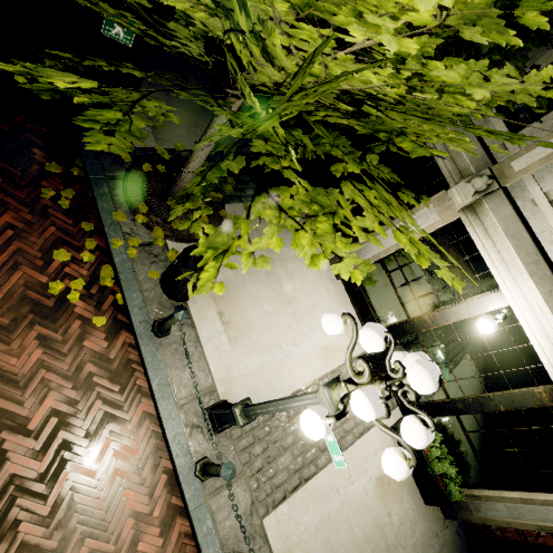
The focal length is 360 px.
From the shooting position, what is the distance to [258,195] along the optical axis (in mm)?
2783

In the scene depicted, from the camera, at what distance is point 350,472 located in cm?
639

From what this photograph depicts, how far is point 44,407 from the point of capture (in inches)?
175

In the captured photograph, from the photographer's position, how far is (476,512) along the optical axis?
677 centimetres

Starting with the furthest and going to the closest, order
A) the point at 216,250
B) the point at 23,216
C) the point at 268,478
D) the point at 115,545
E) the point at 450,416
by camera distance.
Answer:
the point at 450,416, the point at 268,478, the point at 23,216, the point at 115,545, the point at 216,250

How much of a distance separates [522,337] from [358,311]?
3102 millimetres

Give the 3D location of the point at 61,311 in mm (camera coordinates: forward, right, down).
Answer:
(4901, -2886, 449)

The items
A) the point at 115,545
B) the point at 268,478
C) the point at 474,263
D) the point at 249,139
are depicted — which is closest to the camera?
the point at 115,545

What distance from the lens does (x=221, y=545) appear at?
16.0ft

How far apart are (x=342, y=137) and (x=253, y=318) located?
411 centimetres

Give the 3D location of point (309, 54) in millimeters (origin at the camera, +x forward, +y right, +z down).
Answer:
(2102, 204, -1383)

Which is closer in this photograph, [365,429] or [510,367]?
[510,367]

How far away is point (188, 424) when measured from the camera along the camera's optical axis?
5.18 meters

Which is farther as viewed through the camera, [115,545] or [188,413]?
[188,413]

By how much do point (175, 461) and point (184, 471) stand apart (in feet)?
0.59

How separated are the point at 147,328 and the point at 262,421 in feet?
7.56

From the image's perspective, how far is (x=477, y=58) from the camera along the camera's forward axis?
13.0ft

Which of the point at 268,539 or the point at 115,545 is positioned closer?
the point at 115,545

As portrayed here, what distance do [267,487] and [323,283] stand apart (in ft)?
12.7

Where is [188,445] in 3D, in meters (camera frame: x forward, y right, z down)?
(5.08, -1.19, 2.27)

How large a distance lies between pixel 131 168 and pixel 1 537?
502cm

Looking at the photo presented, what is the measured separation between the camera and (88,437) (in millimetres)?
4604

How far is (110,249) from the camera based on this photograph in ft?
17.7
